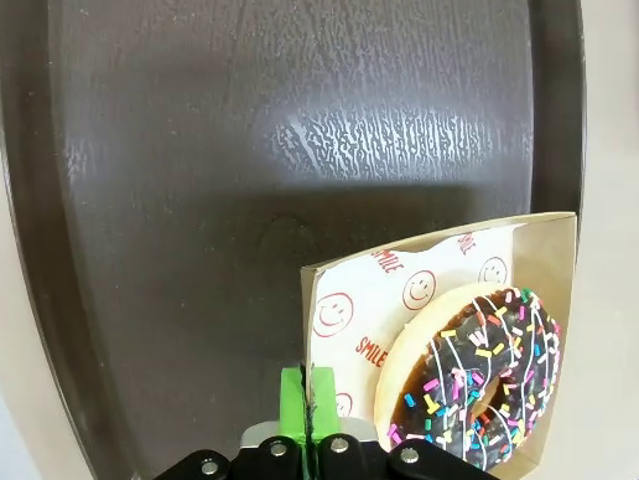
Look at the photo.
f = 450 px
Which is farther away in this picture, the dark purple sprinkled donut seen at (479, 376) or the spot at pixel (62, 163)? the spot at pixel (62, 163)
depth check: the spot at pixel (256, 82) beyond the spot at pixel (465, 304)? yes
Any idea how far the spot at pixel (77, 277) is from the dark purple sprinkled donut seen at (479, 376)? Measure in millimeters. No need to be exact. approximately 203mm
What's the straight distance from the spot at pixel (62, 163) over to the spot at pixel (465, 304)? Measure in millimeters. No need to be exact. approximately 199mm
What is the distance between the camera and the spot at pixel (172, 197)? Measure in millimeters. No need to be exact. approximately 212mm
